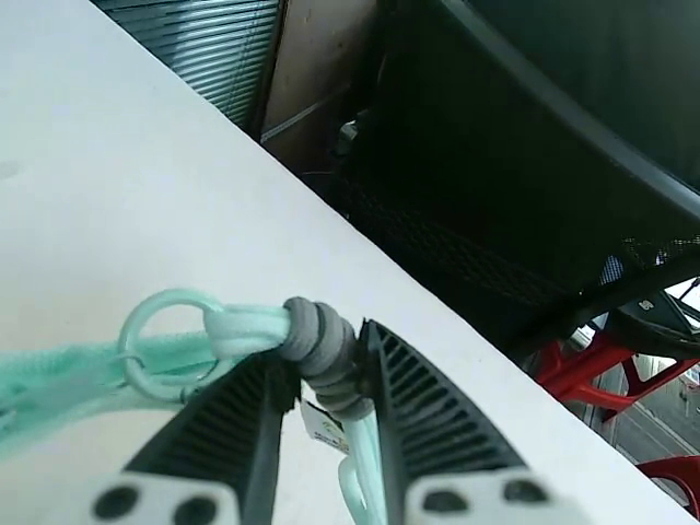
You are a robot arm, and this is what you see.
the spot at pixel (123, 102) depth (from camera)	432 millimeters.
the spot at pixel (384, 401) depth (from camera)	105 millimeters.
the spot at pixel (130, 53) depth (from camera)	477 millimeters.
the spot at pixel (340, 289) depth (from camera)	401 millimeters.
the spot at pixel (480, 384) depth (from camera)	399 millimeters.
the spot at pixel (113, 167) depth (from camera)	387 millimeters.
